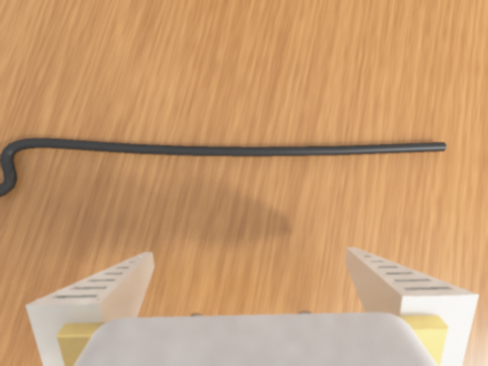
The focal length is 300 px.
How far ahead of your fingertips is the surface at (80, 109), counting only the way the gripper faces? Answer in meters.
0.054 metres

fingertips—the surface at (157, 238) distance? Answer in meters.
0.057 metres

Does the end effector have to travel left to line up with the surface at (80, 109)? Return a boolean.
True

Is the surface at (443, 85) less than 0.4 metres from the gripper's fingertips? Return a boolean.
True

